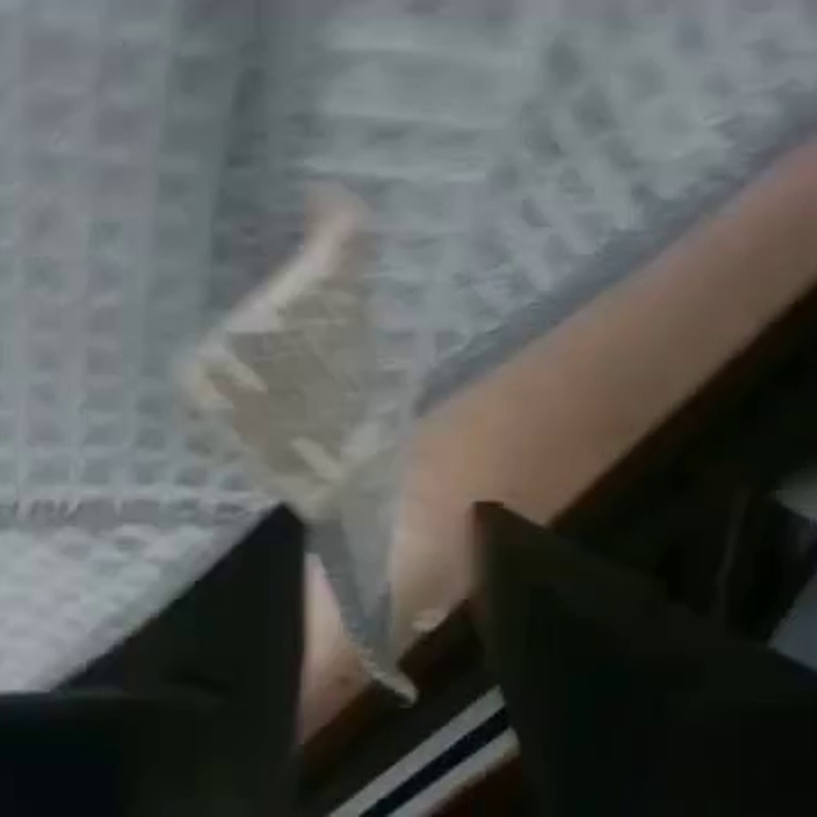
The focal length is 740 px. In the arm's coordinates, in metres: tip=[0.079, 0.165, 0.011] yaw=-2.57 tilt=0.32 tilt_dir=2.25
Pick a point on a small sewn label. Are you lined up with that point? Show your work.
Small sewn label: at (293, 389)
Where the gripper would land: (398, 478)
Gap right in the image ~ -0.017 m
Gap up in the image ~ 0.017 m
Image right, in the arm's axes = (cos(yaw), sin(yaw)) = (cos(-2.57), sin(-2.57)) = (-0.841, -0.541)
Image up, in the arm's axes = (-sin(yaw), cos(yaw)) = (0.541, -0.841)
Move = gap right * image right + gap up * image up = -0.017 * (-0.841, -0.541) + 0.017 * (0.541, -0.841) = (0.023, -0.005) m
Goal = tip + move = (0.079, 0.165) + (0.023, -0.005) = (0.102, 0.160) m
Length of the move = sqrt(0.023**2 + (-0.005)**2) = 0.024 m
Lined up (within 0.02 m)? 0.024 >= 0.02, so no
